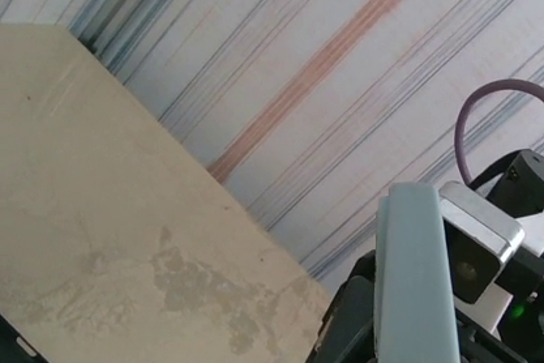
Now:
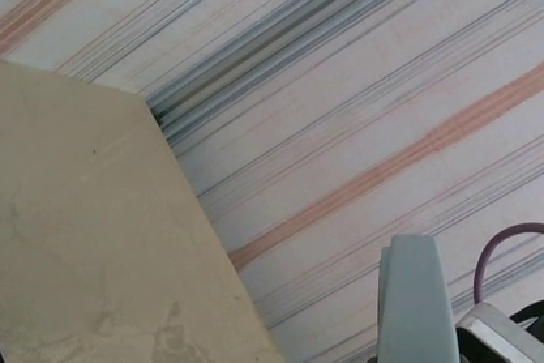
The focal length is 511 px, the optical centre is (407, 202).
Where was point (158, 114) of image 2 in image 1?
[88, 41]
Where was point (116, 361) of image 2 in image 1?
[120, 293]
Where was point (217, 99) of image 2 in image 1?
[144, 10]
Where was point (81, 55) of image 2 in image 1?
out of view
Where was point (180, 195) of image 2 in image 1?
[138, 121]
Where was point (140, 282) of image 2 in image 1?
[121, 216]
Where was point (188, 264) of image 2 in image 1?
[167, 187]
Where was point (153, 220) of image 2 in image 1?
[116, 152]
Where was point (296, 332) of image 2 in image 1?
[296, 226]
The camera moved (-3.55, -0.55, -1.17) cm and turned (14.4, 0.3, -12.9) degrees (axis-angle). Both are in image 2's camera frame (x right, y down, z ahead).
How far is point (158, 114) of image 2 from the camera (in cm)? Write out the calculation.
Same point in image 1: (88, 41)
Lens distortion: small
Corrected for the turn = (88, 41) rotated by (-14.4, -0.3, 12.9) degrees = (131, 111)
Disparity in x = 131 - 158 = -27 px
Pixels from centre = 131 - 407 = -276 px
Depth = (focal length * move right - pixels from centre * move ahead) / disparity = (511 * (-3.55) - (-276) * (-1.17)) / (-27) = (-1814.05 - 322.92) / (-27) = -2136.97 / (-27) = 79.1 cm
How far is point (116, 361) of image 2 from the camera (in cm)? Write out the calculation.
Same point in image 1: (120, 293)
Lens distortion: small
Corrected for the turn = (120, 293) rotated by (-14.4, -0.3, 12.9) degrees = (69, 360)
Disparity in x = 69 - 116 = -47 px
Pixels from centre = 69 - 407 = -338 px
Depth = (focal length * move right - pixels from centre * move ahead) / disparity = (511 * (-3.55) - (-338) * (-1.17)) / (-47) = (-1814.05 - 395.46) / (-47) = -2209.51 / (-47) = 47.0 cm
